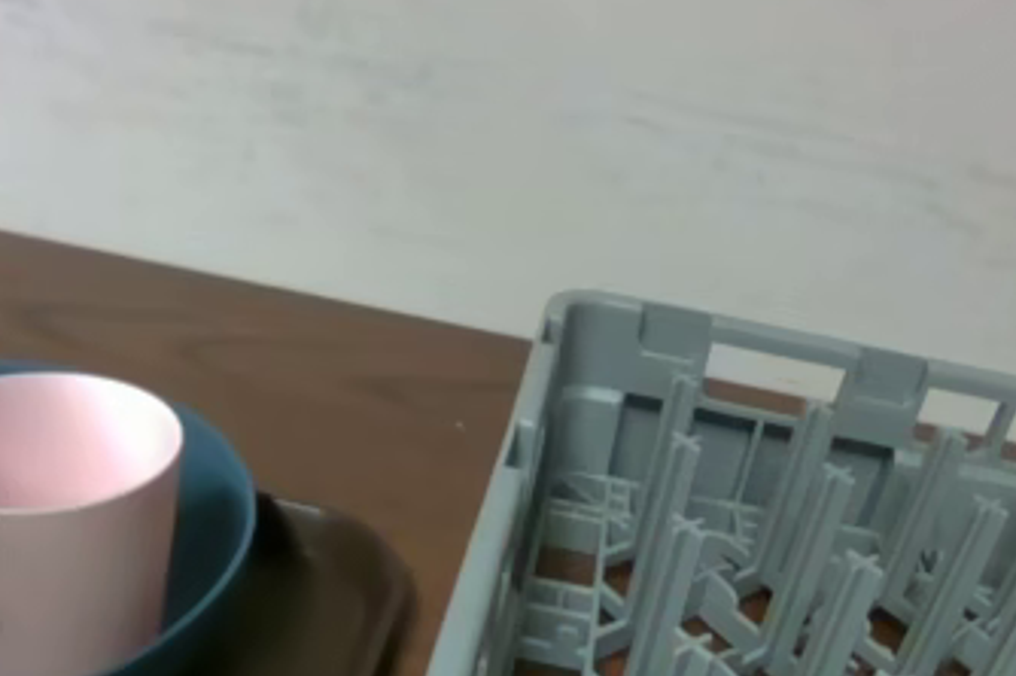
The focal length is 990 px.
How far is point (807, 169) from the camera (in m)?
0.544
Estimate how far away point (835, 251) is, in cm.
56.5
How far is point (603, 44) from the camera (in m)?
0.524
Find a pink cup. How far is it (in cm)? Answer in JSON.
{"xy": [31, 455], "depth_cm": 30.2}
